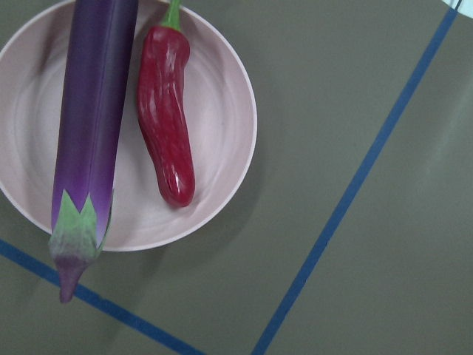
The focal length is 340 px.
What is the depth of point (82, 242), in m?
0.21
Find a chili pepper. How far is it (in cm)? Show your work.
Location: (166, 48)
Endpoints: (161, 21), (168, 203)
Size in the image = √((168 − 161)² + (203 − 21)²) = 182 px
Real size ≈ 13.5 cm
Depth = focal length × real size ÷ size in the image = 340 × 13.5 ÷ 182 = 25.2 cm
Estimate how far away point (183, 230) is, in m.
0.26
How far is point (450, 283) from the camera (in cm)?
31.3
